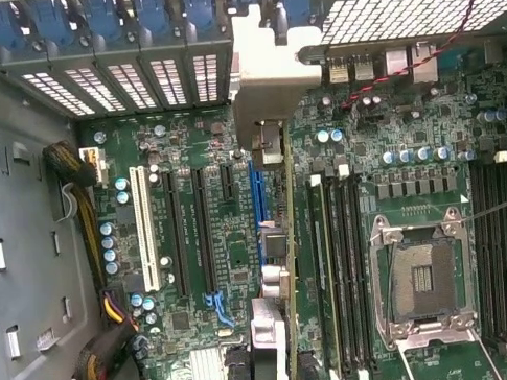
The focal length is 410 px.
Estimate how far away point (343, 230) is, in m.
0.300
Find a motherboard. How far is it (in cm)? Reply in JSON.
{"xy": [413, 294], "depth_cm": 30.7}
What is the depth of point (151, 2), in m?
0.165
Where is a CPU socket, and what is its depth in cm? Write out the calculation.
Pixel: (420, 261)
Opposite edges: (416, 224), (429, 342)
Size in pixels = √((429 − 416)² + (342 − 224)²) = 119 px
Real size ≈ 8.8 cm
Distance from the camera = focal length × real size ÷ size in pixels = 410 × 8.8 ÷ 119 = 30.3 cm
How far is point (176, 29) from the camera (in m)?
0.180
